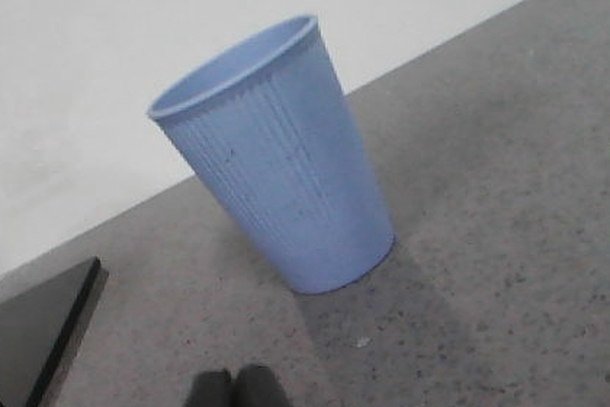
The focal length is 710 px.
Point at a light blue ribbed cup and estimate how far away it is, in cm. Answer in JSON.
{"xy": [259, 119], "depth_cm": 26.8}
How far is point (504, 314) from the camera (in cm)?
24.1
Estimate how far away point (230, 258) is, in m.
0.407
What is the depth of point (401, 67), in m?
0.536
